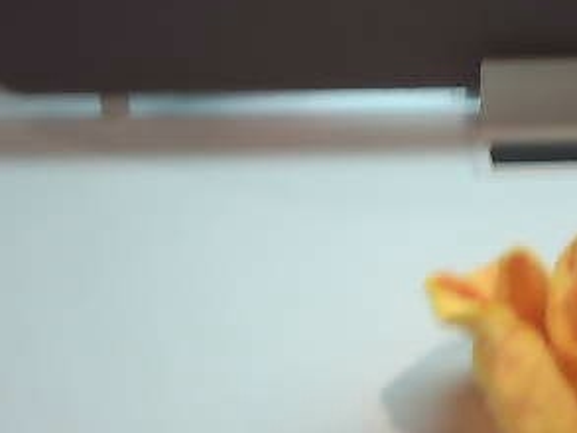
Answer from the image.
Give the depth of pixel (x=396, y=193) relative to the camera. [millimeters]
631 mm

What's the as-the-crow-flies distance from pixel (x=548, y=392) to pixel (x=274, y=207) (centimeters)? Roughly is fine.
32 cm

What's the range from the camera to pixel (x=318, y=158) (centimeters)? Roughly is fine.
71 cm

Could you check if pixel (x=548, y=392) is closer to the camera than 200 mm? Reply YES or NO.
NO

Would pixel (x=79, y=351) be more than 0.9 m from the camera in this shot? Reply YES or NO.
NO

